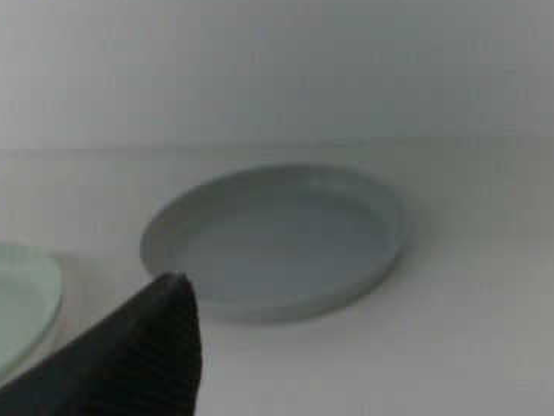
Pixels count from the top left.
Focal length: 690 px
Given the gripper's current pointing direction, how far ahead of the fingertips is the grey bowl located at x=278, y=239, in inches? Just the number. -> 13.4
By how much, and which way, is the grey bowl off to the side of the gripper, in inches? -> 2.9 to the left
